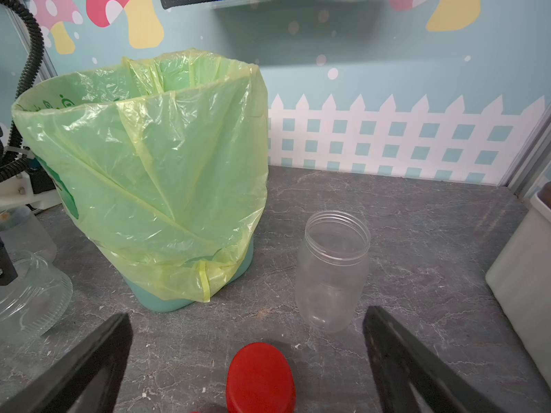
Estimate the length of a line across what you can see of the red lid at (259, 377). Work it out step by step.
True span ≈ 6.6 cm
Endpoints: (227, 377), (293, 377)
Span in the image = 293 − 227 = 66 px
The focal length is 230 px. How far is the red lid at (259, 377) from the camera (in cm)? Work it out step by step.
Depth = focal length × true span ÷ span in the image = 230 × 6.6 ÷ 66 = 23.0 cm
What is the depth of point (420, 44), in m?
0.441
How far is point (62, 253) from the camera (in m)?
0.423
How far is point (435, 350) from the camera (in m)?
0.262
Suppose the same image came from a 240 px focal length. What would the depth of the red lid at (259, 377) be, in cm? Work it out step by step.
Depth = focal length × true span ÷ span in the image = 240 × 6.6 ÷ 66 = 24.0 cm
